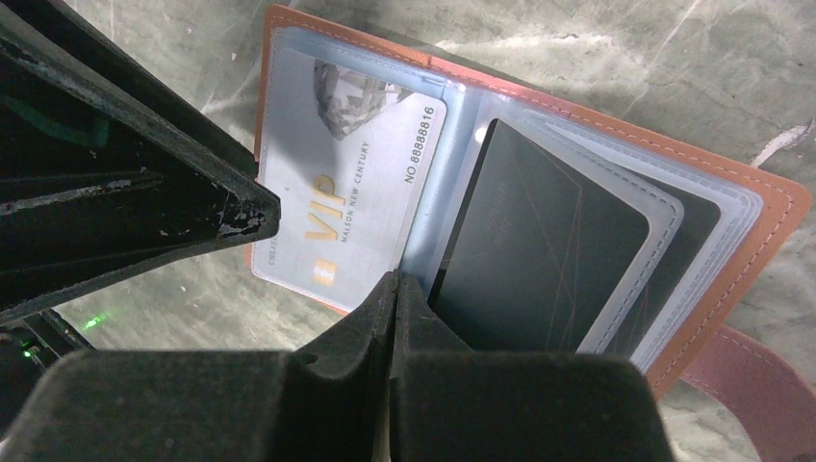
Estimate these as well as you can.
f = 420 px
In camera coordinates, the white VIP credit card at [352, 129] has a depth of 13 cm.
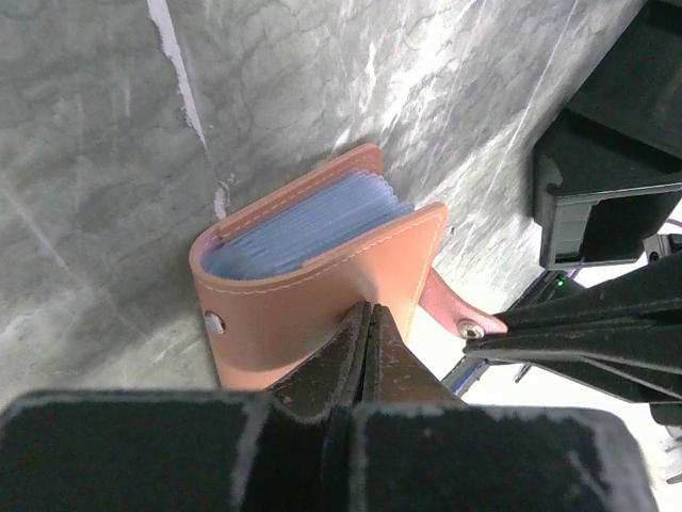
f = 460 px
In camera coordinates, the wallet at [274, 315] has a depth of 12 cm.
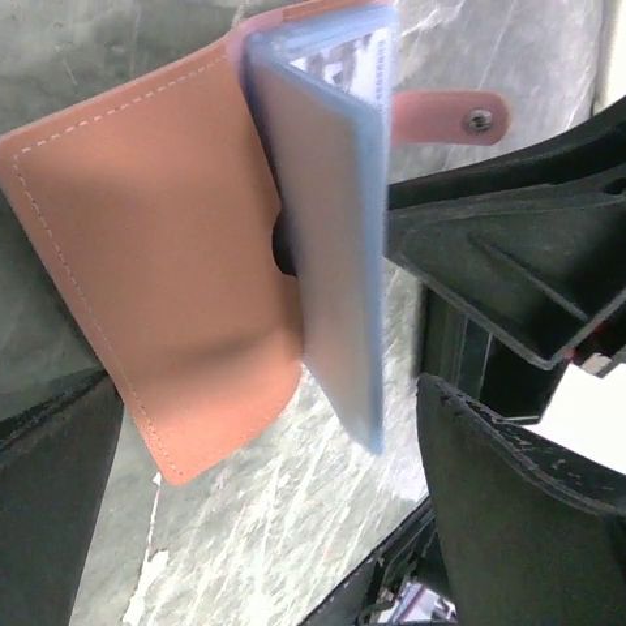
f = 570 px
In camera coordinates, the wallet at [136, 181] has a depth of 12 cm.
